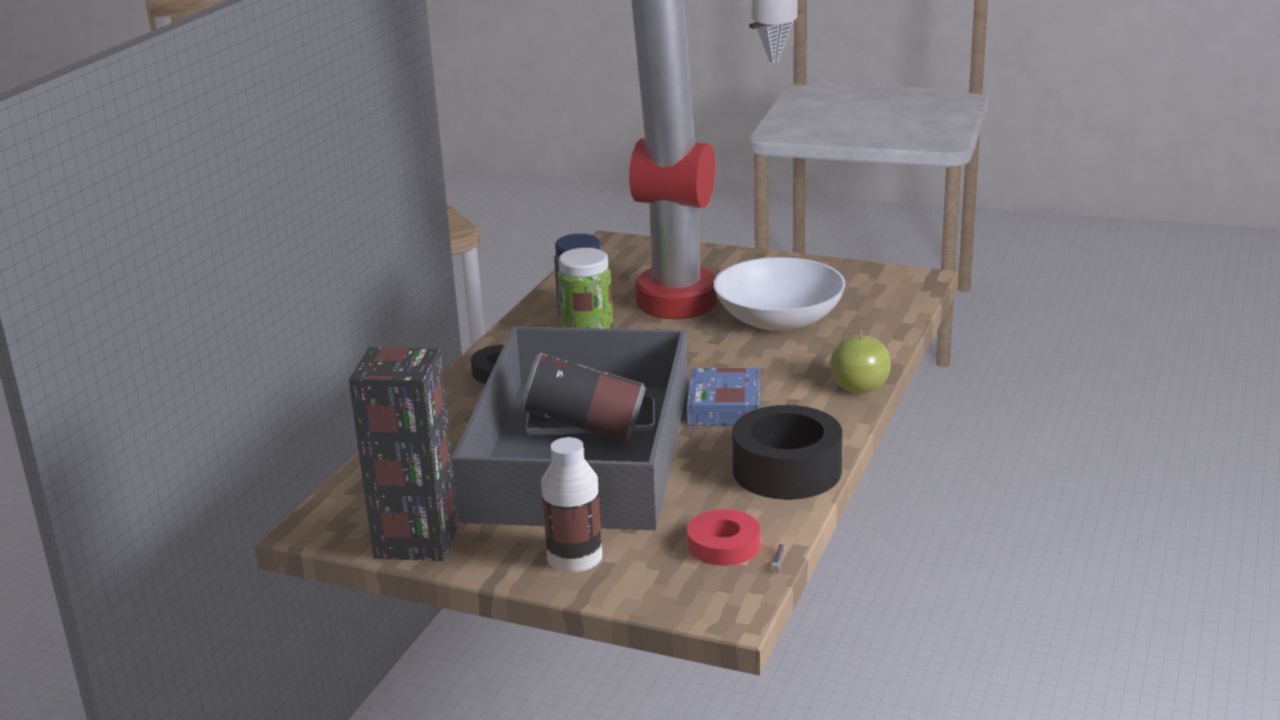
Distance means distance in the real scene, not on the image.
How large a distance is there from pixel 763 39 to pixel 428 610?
40.32 inches

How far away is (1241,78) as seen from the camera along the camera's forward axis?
3646 millimetres

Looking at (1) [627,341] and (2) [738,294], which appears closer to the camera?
(1) [627,341]

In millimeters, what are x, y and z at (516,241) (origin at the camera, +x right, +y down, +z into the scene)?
(-308, -295, 3894)

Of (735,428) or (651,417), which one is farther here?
(651,417)

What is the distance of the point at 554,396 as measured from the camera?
164.9 centimetres

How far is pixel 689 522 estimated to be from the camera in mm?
1518

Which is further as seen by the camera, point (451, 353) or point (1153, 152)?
point (1153, 152)

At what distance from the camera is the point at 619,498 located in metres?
1.53

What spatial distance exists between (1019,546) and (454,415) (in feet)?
3.98

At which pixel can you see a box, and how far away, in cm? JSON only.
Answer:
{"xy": [405, 452], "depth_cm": 145.6}

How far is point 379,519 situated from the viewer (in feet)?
4.90

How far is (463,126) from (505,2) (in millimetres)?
380

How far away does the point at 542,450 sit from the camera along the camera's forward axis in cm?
168.6

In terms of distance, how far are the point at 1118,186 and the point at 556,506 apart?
2.76 meters

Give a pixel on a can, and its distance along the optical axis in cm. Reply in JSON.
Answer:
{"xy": [582, 397], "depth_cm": 164.8}

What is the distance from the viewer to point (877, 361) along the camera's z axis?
5.726 ft

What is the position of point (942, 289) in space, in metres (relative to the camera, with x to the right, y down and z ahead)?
(0.392, -0.091, 2.024)

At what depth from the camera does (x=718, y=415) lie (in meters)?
1.72
